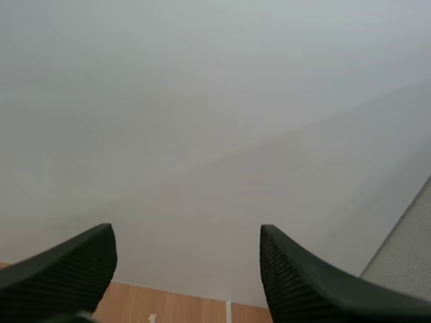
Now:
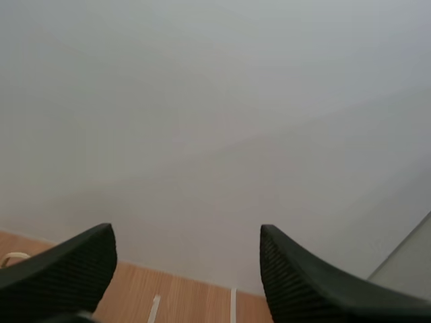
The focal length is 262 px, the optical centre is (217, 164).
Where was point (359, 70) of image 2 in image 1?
[325, 85]
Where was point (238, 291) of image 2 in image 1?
[232, 303]
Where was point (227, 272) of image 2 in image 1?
[220, 284]
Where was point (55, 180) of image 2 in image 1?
[46, 204]
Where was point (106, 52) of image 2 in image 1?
[91, 80]
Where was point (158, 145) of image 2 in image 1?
[145, 164]
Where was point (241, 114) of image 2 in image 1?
[221, 131]
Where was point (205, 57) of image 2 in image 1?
[184, 81]
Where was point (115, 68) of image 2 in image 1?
[101, 95]
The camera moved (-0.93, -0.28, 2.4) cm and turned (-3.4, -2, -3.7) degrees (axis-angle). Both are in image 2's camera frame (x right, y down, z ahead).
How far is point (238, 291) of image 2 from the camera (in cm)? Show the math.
Same point in image 1: (232, 303)
Lens distortion: small
Corrected for the turn = (232, 303) rotated by (3.4, 2, 3.7) degrees = (232, 285)
Shift in x = 232 - 238 = -6 px, too small to triangulate
Depth by eye ≈ 59.6 cm
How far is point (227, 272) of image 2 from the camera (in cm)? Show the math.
Same point in image 1: (220, 284)
Lens distortion: small
Corrected for the turn = (220, 284) rotated by (3.4, 2, 3.7) degrees = (222, 266)
Shift in y = 266 - 272 = -6 px, too small to triangulate
Depth by eye ≈ 56.9 cm
